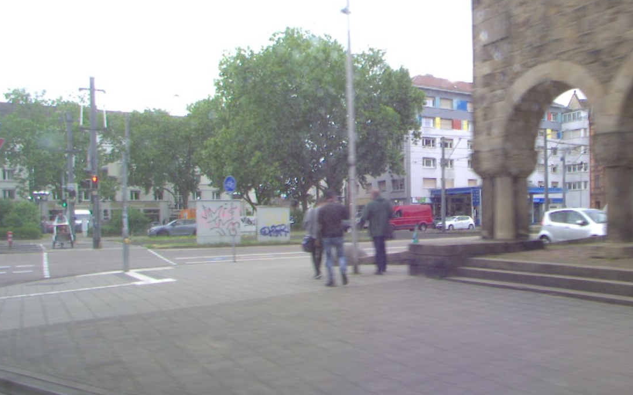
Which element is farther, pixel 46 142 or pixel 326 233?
pixel 46 142

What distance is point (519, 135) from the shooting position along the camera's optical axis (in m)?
11.6

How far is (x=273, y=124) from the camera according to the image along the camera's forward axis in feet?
185

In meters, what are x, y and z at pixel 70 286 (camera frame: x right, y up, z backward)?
(-5.65, -2.04, -14.26)

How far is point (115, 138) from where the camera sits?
275 feet

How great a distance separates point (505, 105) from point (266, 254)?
14655mm

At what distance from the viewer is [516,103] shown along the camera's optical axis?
11169 mm

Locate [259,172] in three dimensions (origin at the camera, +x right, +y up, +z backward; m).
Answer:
(-6.07, 2.60, -65.07)

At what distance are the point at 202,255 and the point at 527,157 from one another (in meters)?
15.6

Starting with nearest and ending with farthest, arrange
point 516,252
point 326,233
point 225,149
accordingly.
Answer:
point 326,233, point 516,252, point 225,149

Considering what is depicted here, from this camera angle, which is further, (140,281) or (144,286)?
(140,281)

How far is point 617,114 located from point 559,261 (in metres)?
2.59

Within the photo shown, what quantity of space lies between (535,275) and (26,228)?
161 feet

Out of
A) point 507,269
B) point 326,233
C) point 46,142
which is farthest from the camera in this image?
point 46,142

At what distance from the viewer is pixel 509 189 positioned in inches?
456

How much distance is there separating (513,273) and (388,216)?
3.45 metres

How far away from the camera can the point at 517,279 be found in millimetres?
9198

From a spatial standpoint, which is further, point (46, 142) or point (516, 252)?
point (46, 142)

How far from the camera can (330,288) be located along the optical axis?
10.5m

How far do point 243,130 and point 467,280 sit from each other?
2006 inches

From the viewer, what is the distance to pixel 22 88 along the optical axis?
263 ft

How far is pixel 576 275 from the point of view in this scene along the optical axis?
840 centimetres

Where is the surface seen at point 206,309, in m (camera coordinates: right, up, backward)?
(-1.63, -1.65, -8.94)
